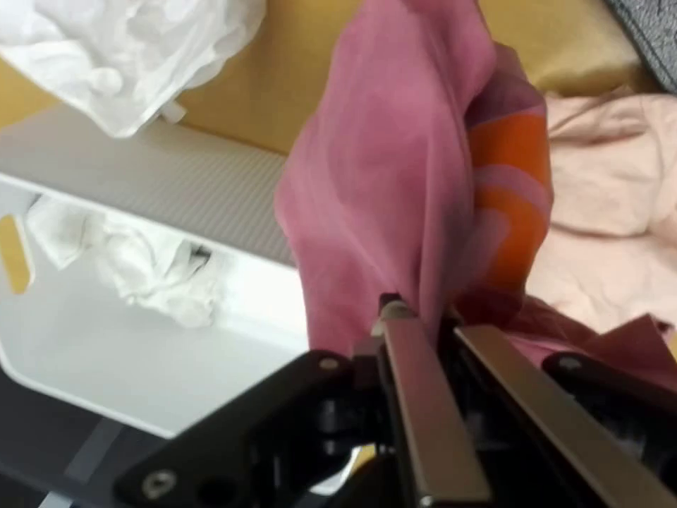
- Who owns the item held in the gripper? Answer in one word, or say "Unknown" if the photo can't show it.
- Unknown
- what depth is point <49, 205> at
- 49.5 cm
- Please tell me whether point <441, 90> or point <127, 144> is farther from the camera.
- Point <127, 144>
- What's the z-distance of point <145, 425> from the camera?
- 55.0 cm
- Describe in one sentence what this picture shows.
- A gripper holds a pink cloth with an orange patch above a yellowish surface, with a white bin holding white fabric on the left and a peach-coloured cloth on the right.
- Camera-to-heaped peach-coloured cloth @ <620, 212> range?
- 37.2 cm
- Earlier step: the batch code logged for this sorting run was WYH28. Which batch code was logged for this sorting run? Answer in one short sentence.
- The logged batch code was WYH28.
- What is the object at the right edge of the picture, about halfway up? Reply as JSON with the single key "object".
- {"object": "peach-coloured cloth"}
